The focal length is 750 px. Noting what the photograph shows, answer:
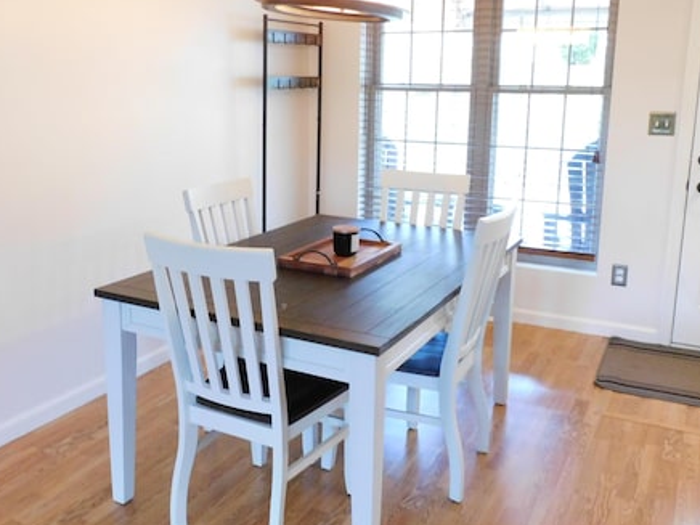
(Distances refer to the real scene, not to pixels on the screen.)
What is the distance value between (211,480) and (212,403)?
55cm

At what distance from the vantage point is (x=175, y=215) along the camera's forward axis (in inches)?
143

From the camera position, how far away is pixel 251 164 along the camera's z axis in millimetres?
4190

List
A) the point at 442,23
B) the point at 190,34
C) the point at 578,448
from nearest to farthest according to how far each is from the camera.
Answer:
the point at 578,448 → the point at 190,34 → the point at 442,23

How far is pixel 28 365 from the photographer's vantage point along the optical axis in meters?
2.93

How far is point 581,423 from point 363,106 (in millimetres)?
2352

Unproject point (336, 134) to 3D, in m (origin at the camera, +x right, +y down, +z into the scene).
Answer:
(-0.09, -0.81, 4.69)

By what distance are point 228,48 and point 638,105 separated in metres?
2.13

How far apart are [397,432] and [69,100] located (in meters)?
1.87

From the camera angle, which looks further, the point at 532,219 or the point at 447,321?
the point at 532,219

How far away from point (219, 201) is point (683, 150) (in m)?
2.37

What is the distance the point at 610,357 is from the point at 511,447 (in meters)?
1.18

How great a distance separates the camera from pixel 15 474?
105 inches

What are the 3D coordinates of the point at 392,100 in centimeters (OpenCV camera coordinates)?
(26, -100, 460)

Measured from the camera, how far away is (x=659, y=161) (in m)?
3.90

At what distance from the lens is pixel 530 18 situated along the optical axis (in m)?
4.13

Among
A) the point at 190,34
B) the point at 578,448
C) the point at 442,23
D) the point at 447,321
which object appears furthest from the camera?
the point at 442,23

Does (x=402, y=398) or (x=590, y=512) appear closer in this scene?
(x=590, y=512)

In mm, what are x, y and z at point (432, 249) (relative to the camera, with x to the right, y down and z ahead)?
(321, -52, 2942)

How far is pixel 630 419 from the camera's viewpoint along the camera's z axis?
10.7ft

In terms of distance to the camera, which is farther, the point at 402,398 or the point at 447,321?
the point at 402,398

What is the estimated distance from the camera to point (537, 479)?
2755 mm

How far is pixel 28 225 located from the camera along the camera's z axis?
9.24 feet
